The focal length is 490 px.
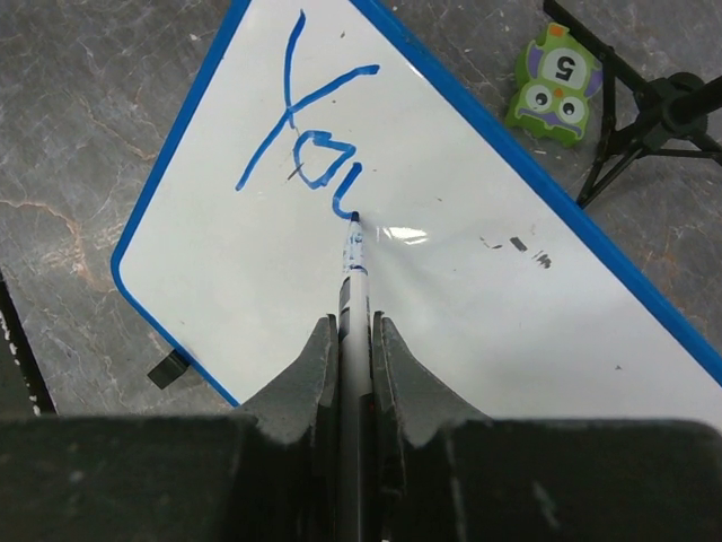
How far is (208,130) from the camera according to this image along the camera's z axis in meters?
0.200

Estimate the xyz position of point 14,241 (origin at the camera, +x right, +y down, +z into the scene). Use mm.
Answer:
(-211, -18, 295)

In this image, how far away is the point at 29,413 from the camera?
0.291 metres

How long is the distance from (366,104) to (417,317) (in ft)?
0.279

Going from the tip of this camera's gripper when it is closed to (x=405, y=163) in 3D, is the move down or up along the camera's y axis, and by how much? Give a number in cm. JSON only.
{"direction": "up", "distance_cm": 5.5}

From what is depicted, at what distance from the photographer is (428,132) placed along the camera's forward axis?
0.164 meters

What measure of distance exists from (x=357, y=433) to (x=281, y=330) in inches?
5.37

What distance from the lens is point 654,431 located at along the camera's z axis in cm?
3.3

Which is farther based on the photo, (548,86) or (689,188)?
(689,188)

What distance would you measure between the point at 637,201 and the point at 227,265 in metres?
0.276

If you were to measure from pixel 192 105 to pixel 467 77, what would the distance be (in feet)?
0.651

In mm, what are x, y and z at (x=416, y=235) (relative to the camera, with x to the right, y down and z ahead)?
(21, -13, 183)

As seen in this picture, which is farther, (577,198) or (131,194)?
(577,198)

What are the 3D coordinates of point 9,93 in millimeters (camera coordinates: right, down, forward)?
(-216, -109, 299)

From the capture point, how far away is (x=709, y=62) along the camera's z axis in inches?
13.42

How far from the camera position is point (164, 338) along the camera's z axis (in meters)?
0.300

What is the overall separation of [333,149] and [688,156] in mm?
254

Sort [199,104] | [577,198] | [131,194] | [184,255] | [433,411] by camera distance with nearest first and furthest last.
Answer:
[433,411], [199,104], [184,255], [131,194], [577,198]

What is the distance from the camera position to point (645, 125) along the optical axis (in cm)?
27.0

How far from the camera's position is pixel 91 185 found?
0.301 m

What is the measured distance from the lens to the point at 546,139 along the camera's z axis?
1.073 feet

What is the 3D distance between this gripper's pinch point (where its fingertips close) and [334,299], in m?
0.064

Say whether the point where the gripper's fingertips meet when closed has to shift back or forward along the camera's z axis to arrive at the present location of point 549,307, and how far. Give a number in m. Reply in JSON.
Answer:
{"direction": "forward", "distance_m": 0.025}

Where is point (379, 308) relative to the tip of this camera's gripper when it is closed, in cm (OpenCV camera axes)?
(0.8, -0.1, 5.5)

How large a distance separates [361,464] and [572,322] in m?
0.111

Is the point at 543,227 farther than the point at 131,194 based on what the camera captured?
No

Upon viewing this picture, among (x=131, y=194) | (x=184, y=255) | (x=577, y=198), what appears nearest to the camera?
(x=184, y=255)
